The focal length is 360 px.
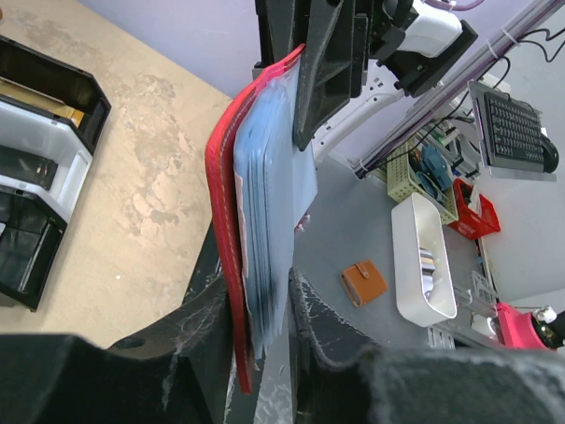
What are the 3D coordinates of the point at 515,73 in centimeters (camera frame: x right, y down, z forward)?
(141.4, -84.3, 218.3)

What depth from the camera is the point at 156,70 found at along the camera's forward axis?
0.777m

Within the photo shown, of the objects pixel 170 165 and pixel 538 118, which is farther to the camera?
pixel 538 118

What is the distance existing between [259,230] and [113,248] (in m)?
0.476

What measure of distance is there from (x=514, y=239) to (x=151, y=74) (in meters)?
2.932

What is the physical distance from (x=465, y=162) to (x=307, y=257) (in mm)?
1002

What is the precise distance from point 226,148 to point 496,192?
11.726ft

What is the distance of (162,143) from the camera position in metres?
0.678

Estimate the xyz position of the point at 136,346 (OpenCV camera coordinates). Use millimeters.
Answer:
(-28, 26, 70)

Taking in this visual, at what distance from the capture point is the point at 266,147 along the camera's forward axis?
0.113 m

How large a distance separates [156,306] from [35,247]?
170 mm

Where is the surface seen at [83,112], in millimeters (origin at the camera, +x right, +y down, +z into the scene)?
(-335, -167, 610)

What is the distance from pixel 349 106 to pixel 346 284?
0.349 meters

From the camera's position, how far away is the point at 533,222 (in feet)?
8.831

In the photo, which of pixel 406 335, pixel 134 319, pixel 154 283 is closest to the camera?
pixel 134 319

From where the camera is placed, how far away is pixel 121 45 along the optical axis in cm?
75.8

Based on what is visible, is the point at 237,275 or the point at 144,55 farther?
the point at 144,55

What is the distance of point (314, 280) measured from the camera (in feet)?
2.291

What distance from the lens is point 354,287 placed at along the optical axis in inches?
28.47

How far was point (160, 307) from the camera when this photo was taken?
1.694ft

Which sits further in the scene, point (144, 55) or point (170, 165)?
point (144, 55)

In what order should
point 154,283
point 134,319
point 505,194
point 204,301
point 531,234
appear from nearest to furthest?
point 204,301 < point 134,319 < point 154,283 < point 531,234 < point 505,194

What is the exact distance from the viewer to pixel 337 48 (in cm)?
22.0
